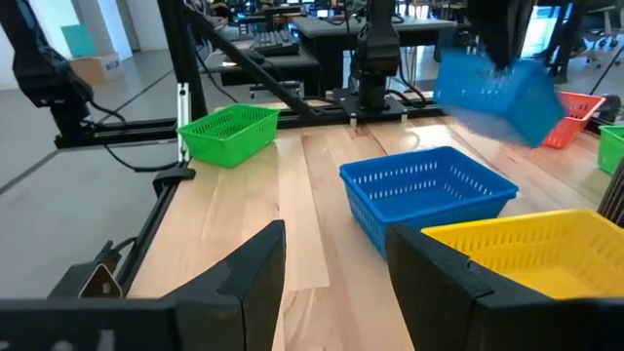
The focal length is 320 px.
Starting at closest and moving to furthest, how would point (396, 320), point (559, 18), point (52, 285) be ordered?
point (396, 320) → point (52, 285) → point (559, 18)

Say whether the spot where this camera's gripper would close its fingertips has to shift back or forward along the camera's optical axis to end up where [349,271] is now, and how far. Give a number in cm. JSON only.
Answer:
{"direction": "forward", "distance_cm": 20.1}

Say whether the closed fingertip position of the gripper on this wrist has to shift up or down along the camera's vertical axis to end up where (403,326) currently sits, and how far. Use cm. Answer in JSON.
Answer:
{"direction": "down", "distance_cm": 10.2}

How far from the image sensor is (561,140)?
0.511m

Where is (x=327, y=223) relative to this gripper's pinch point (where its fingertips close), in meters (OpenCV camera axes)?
(0.010, 0.036, 0.268)

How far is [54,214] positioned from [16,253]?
12.65 inches

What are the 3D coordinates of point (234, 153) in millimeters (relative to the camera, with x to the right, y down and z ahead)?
(-118, -38, 499)

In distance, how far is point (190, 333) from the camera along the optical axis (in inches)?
1.47

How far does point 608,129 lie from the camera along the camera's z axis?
0.448 meters

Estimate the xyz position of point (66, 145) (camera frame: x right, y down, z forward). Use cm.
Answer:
(-47.3, -6.3, 61.2)

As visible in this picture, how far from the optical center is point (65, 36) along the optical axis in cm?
425.4

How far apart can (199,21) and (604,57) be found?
15.506 ft

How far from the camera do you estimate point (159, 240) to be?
0.365m

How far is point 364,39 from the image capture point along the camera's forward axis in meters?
0.578

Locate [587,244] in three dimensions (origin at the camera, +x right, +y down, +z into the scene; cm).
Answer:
(22.8, 5.4, 25.7)

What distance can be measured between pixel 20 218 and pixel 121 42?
13.517ft

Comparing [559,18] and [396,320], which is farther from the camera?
[559,18]

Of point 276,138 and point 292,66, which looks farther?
point 292,66

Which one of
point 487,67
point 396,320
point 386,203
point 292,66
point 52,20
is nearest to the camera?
point 396,320

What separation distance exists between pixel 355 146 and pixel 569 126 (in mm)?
338

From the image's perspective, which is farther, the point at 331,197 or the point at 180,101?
the point at 180,101

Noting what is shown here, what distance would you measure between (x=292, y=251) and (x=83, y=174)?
252.5cm

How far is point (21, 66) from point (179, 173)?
1.138ft

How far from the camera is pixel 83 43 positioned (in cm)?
449.2

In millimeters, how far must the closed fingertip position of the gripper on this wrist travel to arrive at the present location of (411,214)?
194

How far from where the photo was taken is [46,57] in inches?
21.69

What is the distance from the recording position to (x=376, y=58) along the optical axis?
1.926 ft
